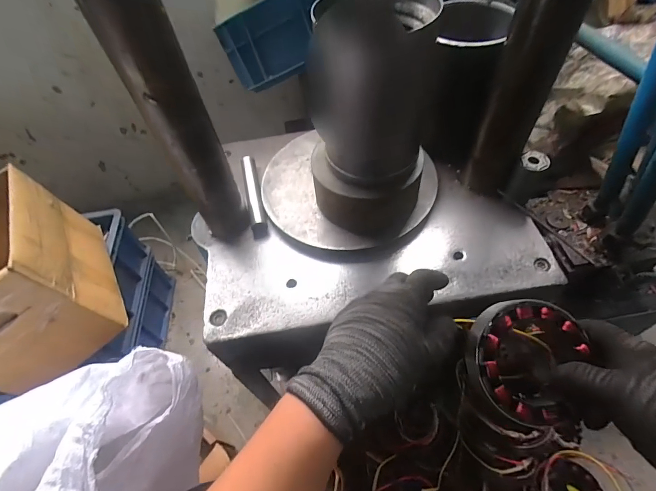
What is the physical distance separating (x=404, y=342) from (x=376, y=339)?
21 mm

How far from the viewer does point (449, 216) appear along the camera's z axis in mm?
505

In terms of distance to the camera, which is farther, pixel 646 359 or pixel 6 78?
pixel 6 78

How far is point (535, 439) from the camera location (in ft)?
1.96

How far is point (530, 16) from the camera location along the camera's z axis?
349 millimetres

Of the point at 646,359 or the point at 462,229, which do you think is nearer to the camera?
the point at 646,359

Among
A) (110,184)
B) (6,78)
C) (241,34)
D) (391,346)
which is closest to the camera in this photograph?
(391,346)

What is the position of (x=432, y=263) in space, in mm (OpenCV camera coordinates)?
(140, 24, 467)

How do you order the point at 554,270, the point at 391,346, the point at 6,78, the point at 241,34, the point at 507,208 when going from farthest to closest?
the point at 6,78 → the point at 241,34 → the point at 507,208 → the point at 554,270 → the point at 391,346

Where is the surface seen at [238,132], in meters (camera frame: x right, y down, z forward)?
(-0.265, -0.337, 1.042)

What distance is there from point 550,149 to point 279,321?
55.4 cm

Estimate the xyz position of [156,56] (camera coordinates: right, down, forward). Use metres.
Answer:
(-0.157, -0.173, 0.321)

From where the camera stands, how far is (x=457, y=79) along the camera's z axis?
54.1cm

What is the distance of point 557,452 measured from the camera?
64.7 centimetres

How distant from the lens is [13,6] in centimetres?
75.4

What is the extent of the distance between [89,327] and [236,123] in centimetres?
68.5

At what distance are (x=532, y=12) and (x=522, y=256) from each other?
0.28 meters

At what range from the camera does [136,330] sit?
0.79 meters

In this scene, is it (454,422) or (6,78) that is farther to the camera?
(6,78)

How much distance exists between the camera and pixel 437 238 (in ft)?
1.60

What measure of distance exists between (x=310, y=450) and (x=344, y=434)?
2.5 cm

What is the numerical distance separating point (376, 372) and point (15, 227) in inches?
21.52

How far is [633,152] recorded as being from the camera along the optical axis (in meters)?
0.48
